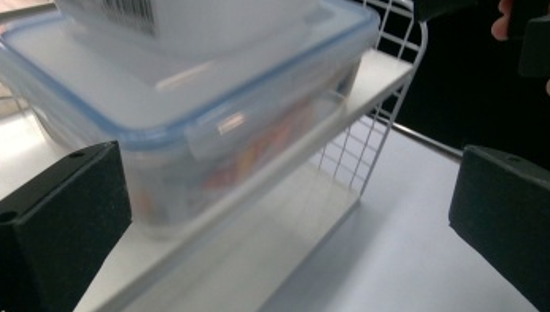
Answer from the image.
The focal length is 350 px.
**Now determine: the surface at (333, 238) or the surface at (384, 70), which is farther from the camera? Answer in a sentence.**
Of the two, the surface at (333, 238) and the surface at (384, 70), the farther is the surface at (333, 238).

**Between the surface at (477, 311) and the surface at (281, 282), how far is it? In inches, please. Answer in a sentence.**
The 3D distance between the surface at (281, 282) and the surface at (477, 311) comes to 8.6 in.

**Along the viewing direction, how far away is the surface at (210, 83)? In inches, please. Answer in a sentence.**
The z-distance from the camera to the surface at (210, 83) is 5.6 in.

**Give the depth of the surface at (114, 197) relative to the camera. In inches, please. Answer in a sentence.**
Measured from the camera, the surface at (114, 197) is 3.3 in away.

**The surface at (281, 282) or the surface at (81, 86): which one is farther away from the camera? Answer in a sentence.**
Comparing the surface at (81, 86) and the surface at (281, 282), the more distant object is the surface at (281, 282).

**dist the surface at (333, 238) to the surface at (81, 86)? In inches, please. Answer in a sentence.**
The Euclidean distance from the surface at (333, 238) to the surface at (81, 86) measures 13.7 in.

